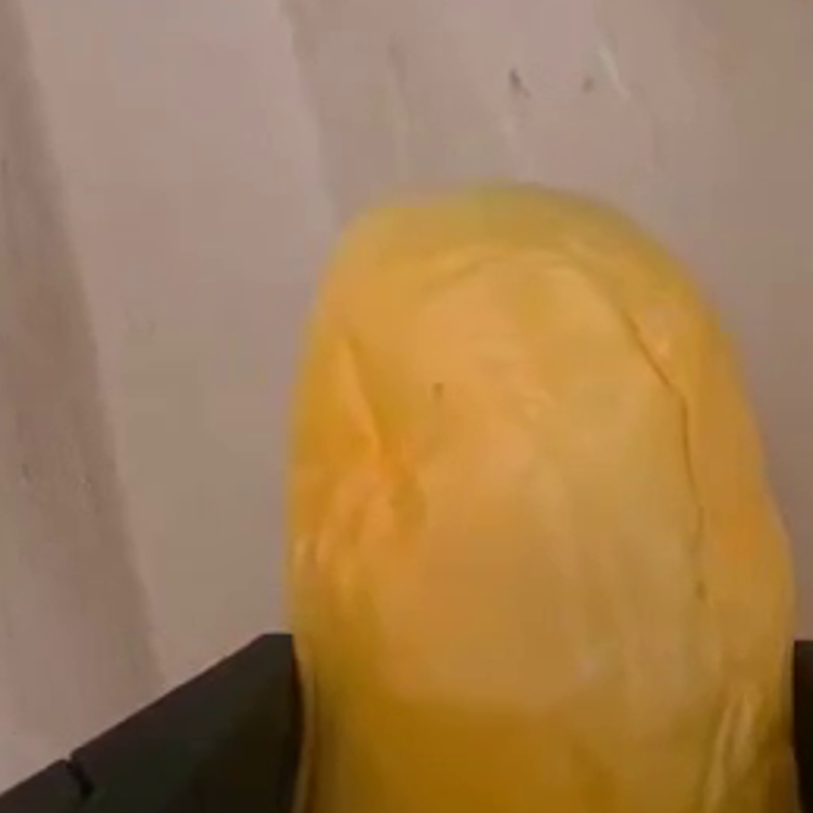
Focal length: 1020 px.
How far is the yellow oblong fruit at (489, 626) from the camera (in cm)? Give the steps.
Real span ≈ 4.7 cm
Opposite edges: (297, 631), (793, 620)
Span in pixels = √((793 − 297)² + (631 − 620)²) = 496 px
Distance from the camera = focal length × real span ÷ span in pixels = 1020 × 4.7 ÷ 496 = 9.7 cm
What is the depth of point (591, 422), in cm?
9.4
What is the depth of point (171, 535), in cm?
14.9
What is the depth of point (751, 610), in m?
0.094
